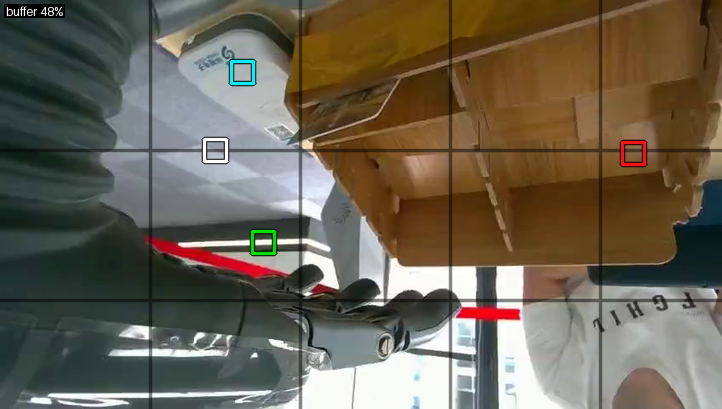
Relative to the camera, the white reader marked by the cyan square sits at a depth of 25.9 centimeters.
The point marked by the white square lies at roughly 227.7 centimeters from the camera.
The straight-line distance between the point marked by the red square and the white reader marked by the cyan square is 26.9 centimeters.
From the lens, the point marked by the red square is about 23.7 centimeters away.
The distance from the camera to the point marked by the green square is 357.5 centimeters.
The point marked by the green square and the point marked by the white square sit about 147.2 centimeters from each other.
